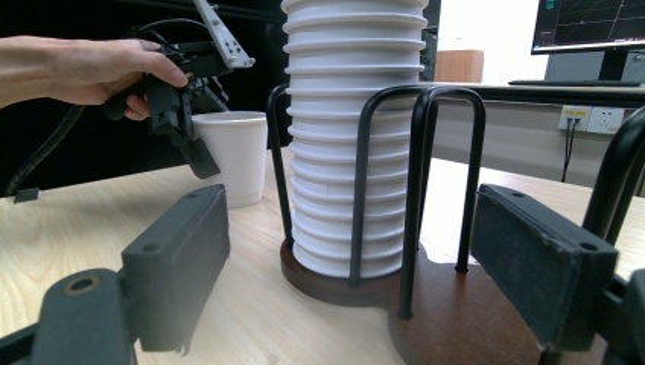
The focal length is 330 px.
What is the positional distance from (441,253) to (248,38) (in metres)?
1.331

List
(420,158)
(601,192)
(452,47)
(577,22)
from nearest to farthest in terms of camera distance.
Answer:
(601,192) < (420,158) < (577,22) < (452,47)

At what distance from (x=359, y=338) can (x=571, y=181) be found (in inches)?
54.50

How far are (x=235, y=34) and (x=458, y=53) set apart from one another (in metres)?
3.301

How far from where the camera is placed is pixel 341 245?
0.201 m

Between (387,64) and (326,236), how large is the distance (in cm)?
10.4

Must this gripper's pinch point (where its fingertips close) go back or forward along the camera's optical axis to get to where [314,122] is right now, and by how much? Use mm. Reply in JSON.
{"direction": "forward", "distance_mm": 73}

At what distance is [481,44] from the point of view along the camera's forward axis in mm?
3813

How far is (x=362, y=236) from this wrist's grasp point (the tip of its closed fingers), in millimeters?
83

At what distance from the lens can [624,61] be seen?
1.314 meters

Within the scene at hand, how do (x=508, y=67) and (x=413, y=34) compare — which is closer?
(x=413, y=34)

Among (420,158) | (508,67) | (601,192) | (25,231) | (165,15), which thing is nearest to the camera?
(601,192)

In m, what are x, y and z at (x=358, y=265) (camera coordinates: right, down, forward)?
(0.022, 0.049, 0.196)

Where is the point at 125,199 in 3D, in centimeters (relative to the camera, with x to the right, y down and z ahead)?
(-22.5, 1.9, 37.7)

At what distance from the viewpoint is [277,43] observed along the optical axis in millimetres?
1462

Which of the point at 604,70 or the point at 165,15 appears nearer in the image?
the point at 165,15

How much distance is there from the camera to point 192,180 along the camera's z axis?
0.446 metres

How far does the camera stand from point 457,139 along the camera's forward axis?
5.035 ft

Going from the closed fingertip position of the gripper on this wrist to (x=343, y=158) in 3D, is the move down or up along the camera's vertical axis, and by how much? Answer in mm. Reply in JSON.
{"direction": "up", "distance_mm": 22}

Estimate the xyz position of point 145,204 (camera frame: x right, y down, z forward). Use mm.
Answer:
(-194, 24, 363)

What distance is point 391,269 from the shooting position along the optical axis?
0.210 metres

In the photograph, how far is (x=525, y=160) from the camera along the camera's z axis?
52.63 inches

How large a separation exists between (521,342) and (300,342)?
109mm

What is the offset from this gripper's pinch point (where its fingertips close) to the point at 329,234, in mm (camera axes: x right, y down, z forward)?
(-4, 23, 88)

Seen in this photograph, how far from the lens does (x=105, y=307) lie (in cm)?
5.7

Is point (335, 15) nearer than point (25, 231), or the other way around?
point (335, 15)
